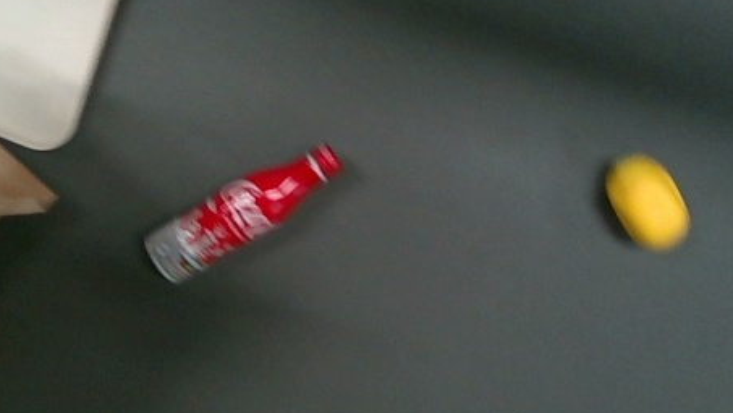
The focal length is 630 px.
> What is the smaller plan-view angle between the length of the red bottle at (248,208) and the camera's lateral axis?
30°
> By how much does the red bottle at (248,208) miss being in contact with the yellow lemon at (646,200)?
239 millimeters
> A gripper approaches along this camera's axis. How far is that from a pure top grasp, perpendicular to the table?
5°
